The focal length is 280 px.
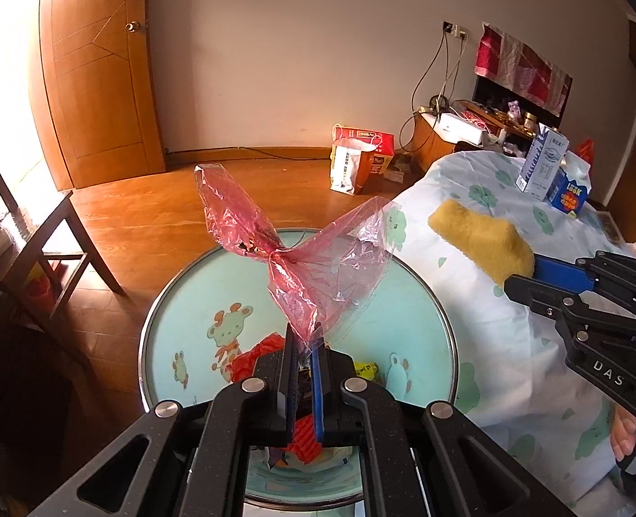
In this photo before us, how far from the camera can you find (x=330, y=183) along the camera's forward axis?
4.810 feet

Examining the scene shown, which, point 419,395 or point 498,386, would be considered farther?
point 419,395

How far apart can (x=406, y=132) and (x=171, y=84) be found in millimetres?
1504

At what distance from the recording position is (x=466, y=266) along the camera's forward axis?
239 millimetres

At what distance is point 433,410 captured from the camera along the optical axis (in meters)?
0.062

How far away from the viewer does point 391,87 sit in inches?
55.83

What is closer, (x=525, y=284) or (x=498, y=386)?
(x=525, y=284)

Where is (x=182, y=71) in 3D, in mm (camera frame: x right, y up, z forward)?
(-756, 1081, 1188)

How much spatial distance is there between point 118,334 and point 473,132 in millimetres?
1789

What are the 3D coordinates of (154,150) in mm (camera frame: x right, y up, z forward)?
(-983, 663, 1390)

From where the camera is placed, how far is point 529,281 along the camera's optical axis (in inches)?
5.27

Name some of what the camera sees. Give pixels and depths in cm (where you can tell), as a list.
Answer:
- light blue cartoon-print bin (195, 309): 22.2 cm
- sponge (479, 237): 15.6 cm
- dark wooden chair (55, 237)
- crumpled pink plastic wrapper (303, 264): 14.3 cm

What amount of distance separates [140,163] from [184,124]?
0.377 m

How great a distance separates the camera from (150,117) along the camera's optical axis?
1.240 metres

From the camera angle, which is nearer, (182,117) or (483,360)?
(483,360)

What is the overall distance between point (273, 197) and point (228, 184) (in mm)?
1271

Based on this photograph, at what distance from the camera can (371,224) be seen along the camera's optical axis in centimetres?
14.1

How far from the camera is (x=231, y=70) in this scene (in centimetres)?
125.4
